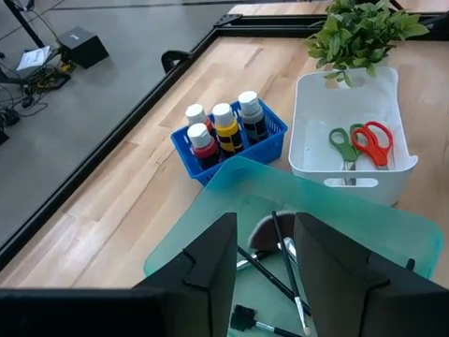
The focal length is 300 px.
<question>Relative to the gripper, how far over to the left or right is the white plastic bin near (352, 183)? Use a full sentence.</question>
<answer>For the fingers to line up with the white plastic bin near (352, 183), the hand should shift 120 mm right.</answer>
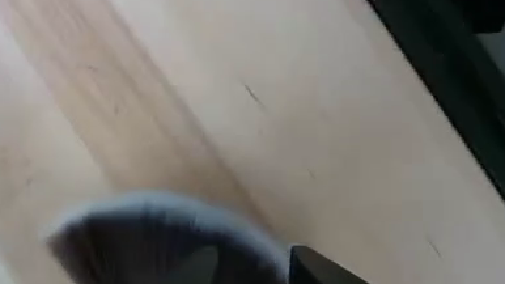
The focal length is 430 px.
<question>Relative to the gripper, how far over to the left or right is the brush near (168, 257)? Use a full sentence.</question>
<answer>For the fingers to line up with the brush near (168, 257), the hand should shift 25 mm left.</answer>
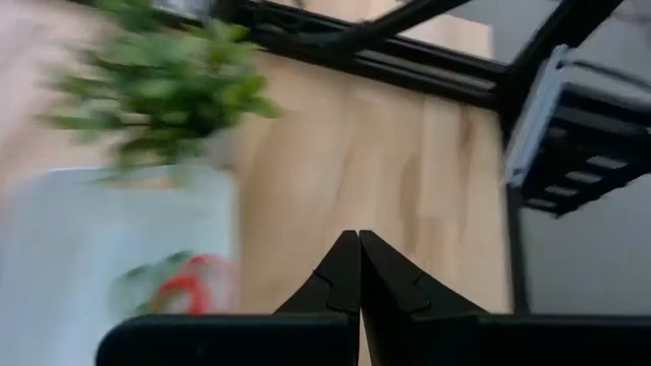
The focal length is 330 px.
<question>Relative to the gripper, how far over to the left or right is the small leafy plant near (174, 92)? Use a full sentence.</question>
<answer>For the fingers to line up with the small leafy plant near (174, 92), the hand should shift 109 mm left.</answer>
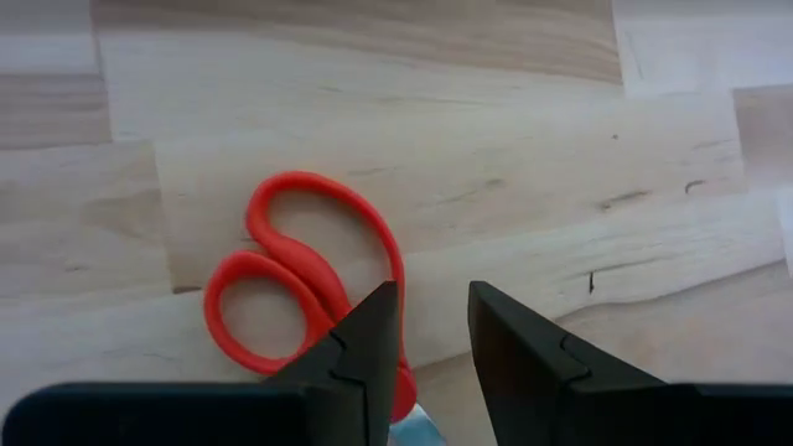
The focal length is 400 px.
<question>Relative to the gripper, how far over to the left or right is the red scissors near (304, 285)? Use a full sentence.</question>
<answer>For the fingers to line up with the red scissors near (304, 285), the hand should shift 37 mm left.</answer>
